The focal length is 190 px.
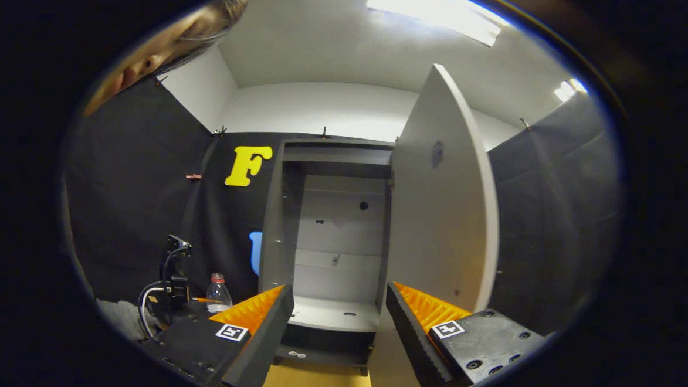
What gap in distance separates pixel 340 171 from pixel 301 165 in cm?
14.9

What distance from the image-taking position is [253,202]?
35.54 inches

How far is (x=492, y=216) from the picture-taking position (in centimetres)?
13.0

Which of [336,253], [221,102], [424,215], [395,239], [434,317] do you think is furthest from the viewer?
[221,102]

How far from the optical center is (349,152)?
0.551 m

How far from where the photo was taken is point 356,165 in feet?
1.850

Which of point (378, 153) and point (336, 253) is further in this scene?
point (336, 253)

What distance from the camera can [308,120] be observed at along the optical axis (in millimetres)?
1211

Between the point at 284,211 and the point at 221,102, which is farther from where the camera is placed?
the point at 221,102

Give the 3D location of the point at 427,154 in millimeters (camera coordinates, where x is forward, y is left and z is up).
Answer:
(284, -138, 74)

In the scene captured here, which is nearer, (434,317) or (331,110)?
(434,317)

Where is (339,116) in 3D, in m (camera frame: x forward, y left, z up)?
(1.255, 0.026, 0.633)

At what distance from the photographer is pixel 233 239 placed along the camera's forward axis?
82.4 cm

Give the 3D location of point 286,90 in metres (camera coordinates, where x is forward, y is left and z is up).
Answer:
(1.380, 0.498, 1.043)

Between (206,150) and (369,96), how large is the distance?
132.7cm

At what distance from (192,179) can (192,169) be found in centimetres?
7.1

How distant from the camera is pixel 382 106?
4.295 ft

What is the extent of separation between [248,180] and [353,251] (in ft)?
2.338

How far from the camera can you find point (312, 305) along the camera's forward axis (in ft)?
1.800

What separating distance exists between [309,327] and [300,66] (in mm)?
1930

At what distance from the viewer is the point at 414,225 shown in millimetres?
305

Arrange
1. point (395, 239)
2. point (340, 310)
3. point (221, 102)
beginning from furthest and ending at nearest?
point (221, 102) → point (340, 310) → point (395, 239)

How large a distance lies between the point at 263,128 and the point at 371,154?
956mm
